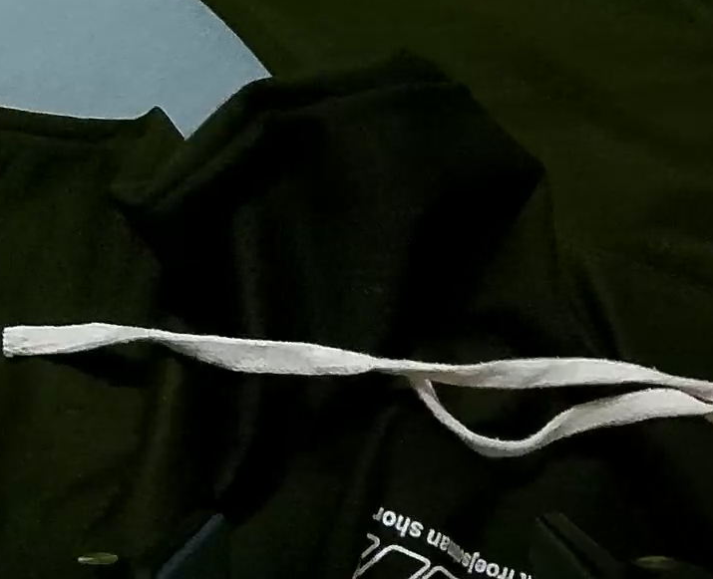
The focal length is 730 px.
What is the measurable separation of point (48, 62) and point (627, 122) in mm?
267

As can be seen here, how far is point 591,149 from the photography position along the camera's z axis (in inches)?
11.94

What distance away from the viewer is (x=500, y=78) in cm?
32.2

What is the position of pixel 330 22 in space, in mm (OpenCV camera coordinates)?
(-13, -125, 333)

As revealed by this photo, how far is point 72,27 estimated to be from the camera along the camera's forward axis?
32.9 centimetres

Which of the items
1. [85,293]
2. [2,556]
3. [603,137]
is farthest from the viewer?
[603,137]

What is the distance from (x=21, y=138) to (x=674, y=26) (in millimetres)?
323

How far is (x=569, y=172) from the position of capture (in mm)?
295

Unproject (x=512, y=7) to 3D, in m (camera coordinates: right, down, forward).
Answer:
(0.076, -0.142, 0.348)

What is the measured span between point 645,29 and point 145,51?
248mm

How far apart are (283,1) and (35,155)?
0.140 meters

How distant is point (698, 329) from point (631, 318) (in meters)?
0.028

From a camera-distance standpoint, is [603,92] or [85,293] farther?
[603,92]

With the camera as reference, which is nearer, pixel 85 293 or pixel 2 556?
pixel 2 556

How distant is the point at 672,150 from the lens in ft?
1.010

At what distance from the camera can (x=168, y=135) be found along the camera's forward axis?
29.0 cm

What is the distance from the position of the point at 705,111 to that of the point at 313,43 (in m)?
0.187

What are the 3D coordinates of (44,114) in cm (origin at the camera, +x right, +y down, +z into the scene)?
(-13.5, -7.8, 29.7)

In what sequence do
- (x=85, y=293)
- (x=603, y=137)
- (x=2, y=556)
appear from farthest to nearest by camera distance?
(x=603, y=137), (x=85, y=293), (x=2, y=556)

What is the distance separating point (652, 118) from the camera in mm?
317

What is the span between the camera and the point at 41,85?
1.017 ft

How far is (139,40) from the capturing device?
1.071ft
